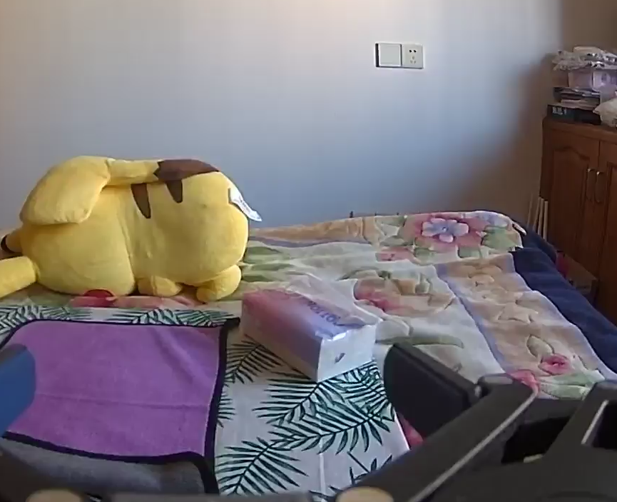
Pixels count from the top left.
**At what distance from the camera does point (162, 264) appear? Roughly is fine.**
approx. 0.8 metres

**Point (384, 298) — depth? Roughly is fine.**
approx. 0.8 metres

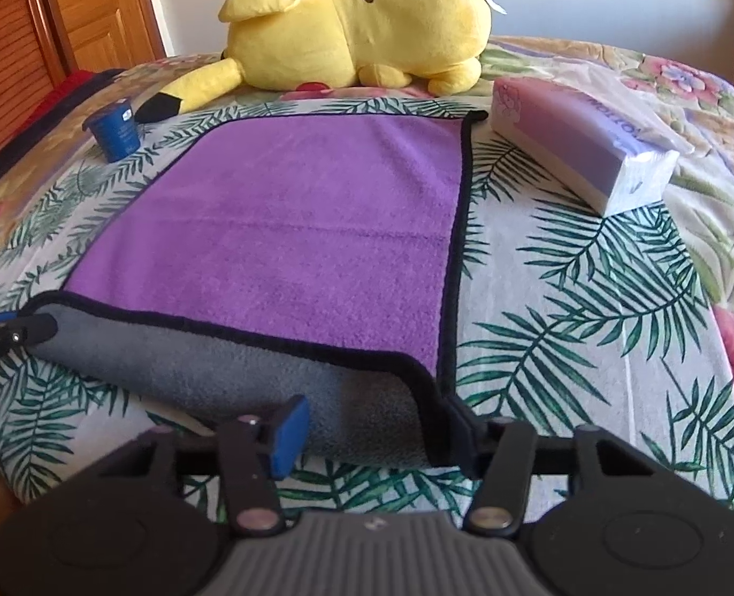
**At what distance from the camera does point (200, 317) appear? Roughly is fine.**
approx. 0.2 metres

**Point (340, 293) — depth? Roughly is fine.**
approx. 0.2 metres

